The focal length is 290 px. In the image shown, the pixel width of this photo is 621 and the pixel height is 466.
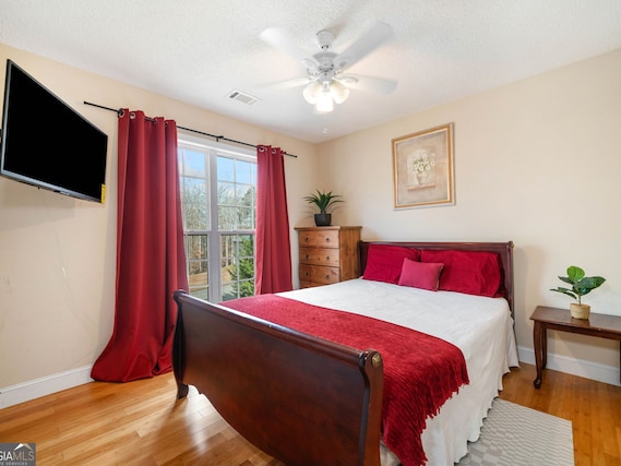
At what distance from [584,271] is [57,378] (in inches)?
165

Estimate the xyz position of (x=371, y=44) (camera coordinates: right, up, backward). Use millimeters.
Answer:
(350, 1076, -1630)

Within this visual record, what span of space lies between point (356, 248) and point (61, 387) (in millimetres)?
3049

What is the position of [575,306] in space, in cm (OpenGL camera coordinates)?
(195, -54, -207)

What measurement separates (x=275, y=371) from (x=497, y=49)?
2624 mm

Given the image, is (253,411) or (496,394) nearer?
(253,411)

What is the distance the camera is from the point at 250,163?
144 inches

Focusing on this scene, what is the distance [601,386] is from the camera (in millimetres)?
2122

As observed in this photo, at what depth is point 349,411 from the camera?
100 centimetres

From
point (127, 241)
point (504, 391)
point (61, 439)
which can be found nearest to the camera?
point (61, 439)

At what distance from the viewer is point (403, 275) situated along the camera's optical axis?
2.92 metres

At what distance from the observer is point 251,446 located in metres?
1.62

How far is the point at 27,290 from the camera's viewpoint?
2.12 meters

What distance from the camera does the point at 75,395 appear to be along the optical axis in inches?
85.0

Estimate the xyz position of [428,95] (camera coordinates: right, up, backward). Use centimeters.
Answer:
(117, 137, -283)

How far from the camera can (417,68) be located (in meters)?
2.34

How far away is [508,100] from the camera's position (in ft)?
8.61

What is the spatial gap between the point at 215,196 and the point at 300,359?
2512 millimetres

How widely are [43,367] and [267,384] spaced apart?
201 cm

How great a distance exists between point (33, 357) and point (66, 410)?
1.65 feet

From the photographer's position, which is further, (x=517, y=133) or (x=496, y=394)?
(x=517, y=133)

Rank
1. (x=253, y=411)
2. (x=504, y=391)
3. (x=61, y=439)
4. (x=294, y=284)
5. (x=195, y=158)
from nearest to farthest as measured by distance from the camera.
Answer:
(x=253, y=411)
(x=61, y=439)
(x=504, y=391)
(x=195, y=158)
(x=294, y=284)

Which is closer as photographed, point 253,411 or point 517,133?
point 253,411
